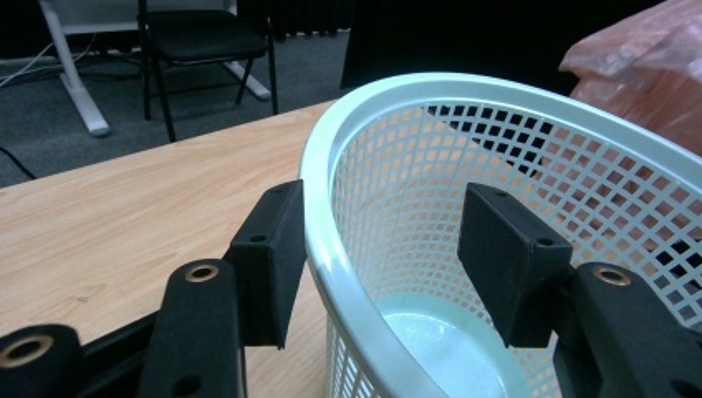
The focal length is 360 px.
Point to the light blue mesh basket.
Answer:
(462, 106)

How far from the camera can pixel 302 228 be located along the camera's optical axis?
0.334 feet

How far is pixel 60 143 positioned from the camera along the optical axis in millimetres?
1379

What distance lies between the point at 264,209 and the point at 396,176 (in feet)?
0.540

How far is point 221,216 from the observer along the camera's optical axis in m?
0.455

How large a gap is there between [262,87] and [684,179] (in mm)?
1866

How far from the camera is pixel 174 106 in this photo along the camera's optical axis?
164.2 centimetres

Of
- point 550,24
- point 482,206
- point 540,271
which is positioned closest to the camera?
point 540,271

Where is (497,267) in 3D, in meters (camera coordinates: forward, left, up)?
(0.087, -0.036, -0.017)

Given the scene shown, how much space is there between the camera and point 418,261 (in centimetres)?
28.8

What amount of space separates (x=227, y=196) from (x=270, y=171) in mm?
80

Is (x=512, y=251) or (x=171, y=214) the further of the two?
(x=171, y=214)

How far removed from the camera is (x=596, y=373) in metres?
0.064

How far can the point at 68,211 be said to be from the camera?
1.371 feet

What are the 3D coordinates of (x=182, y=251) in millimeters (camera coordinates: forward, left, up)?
(407, 191, -59)

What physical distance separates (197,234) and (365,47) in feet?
4.566

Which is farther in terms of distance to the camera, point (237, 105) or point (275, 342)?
point (237, 105)

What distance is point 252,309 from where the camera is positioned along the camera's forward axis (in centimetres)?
7.7
